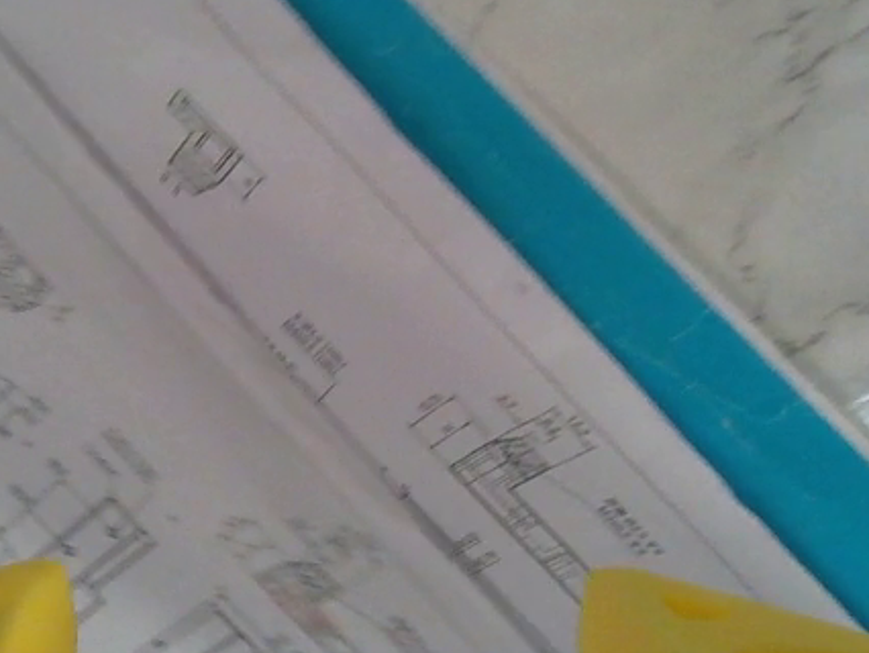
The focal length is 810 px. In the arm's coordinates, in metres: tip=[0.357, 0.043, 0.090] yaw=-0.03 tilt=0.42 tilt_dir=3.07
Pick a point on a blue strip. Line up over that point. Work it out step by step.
Blue strip: at (527, 166)
Going straight down, the gripper lands at: (490, 330)
Error right in the picture ≈ 0.004 m
Error up in the picture ≈ 0.033 m
Picture right, in the arm's axes = (cos(yaw), sin(yaw)) = (cos(-0.03), sin(-0.03)) = (1.000, -0.030)
Picture up, in the arm's axes = (-sin(yaw), cos(yaw)) = (0.030, 1.000)
Move = error right × picture right + error up × picture up = 0.004 × (1.000, -0.030) + 0.033 × (0.030, 1.000) = (0.005, 0.033) m
Goal = tip + move = (0.357, 0.043) + (0.005, 0.033) = (0.362, 0.076) m
Distance to move = √(0.005² + 0.033²) = 0.033 m
Lined up before the move (within 0.02 m)? 0.033 ≥ 0.02, so no
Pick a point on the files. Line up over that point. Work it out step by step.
Files: at (78, 207)
Going straight down, the gripper lands at: (490, 330)
Error right in the picture ≈ -0.097 m
Error up in the picture ≈ 0.013 m
Picture right, in the arm's axes = (cos(yaw), sin(yaw)) = (cos(-0.03), sin(-0.03)) = (1.000, -0.030)
Picture up, in the arm's axes = (-sin(yaw), cos(yaw)) = (0.030, 1.000)
Move = error right × picture right + error up × picture up = -0.097 × (1.000, -0.030) + 0.013 × (0.030, 1.000) = (-0.097, 0.016) m
Goal = tip + move = (0.357, 0.043) + (-0.097, 0.016) = (0.260, 0.059) m
Distance to move = √((-0.097)² + 0.016²) = 0.098 m
Lined up before the move (within 0.02 m)? 0.098 ≥ 0.02, so no
